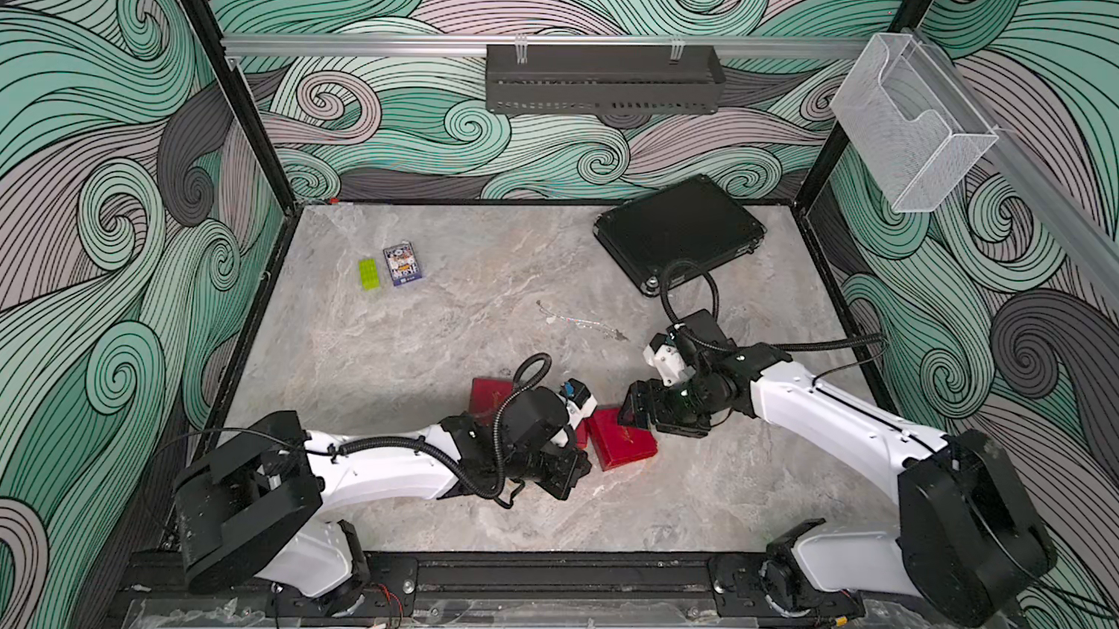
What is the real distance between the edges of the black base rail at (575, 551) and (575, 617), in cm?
7.9
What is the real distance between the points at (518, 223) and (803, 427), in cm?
75.2
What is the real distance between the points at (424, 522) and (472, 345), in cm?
30.4
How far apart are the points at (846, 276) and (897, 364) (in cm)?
21.4
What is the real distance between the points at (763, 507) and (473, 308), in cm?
58.6
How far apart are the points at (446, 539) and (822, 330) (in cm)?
76.8
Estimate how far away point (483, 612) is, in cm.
73.9
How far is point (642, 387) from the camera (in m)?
0.79
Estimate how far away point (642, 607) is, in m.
0.73
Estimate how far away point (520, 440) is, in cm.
63.8
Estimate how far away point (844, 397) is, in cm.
53.8
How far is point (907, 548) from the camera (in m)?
0.45
